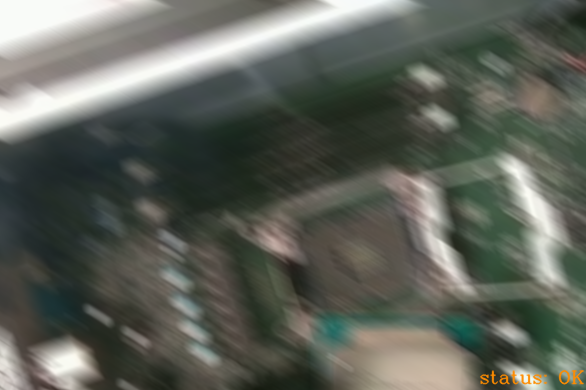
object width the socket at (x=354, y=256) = 59 mm
